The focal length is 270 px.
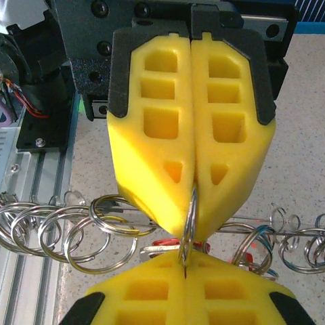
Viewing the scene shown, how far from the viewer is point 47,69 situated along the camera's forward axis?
14.27 inches

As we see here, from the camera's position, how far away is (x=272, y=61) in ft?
0.414

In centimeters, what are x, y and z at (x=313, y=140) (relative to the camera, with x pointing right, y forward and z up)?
(26.0, 43.6, 3.8)

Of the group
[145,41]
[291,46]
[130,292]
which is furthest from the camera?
[291,46]

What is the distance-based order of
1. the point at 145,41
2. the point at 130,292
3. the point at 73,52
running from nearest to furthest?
1. the point at 130,292
2. the point at 145,41
3. the point at 73,52

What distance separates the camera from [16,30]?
316 millimetres

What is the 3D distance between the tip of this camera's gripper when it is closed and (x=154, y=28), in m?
0.083

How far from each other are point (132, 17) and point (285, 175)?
1.176 feet

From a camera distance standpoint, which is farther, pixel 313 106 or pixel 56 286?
pixel 313 106

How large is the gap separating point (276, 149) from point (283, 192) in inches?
3.21

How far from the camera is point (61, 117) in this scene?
0.433 meters

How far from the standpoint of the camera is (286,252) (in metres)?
0.323

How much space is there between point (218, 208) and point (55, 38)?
364mm

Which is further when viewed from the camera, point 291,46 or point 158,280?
point 291,46

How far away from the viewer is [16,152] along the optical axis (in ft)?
1.330

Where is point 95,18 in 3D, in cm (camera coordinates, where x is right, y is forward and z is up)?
(-2.6, 10.5, 5.6)

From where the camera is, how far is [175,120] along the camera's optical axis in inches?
3.12

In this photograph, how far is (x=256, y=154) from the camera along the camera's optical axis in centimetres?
7.4

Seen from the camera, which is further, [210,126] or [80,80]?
[80,80]

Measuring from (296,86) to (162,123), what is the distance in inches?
21.15

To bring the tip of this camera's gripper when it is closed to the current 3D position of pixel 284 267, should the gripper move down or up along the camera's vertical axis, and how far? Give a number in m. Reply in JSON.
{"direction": "down", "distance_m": 0.094}

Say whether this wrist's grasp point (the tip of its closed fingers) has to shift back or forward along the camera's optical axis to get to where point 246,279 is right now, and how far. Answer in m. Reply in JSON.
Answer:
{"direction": "back", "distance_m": 0.025}

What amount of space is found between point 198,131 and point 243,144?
0.013 m

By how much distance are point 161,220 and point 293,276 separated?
0.997 feet

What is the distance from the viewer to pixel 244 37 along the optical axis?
9.2 cm

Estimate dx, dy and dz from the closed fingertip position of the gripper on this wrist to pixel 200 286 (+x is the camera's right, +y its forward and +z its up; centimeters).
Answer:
(0.1, -2.7, 0.5)

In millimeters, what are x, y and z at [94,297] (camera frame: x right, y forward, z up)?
(-16, 62, -31)
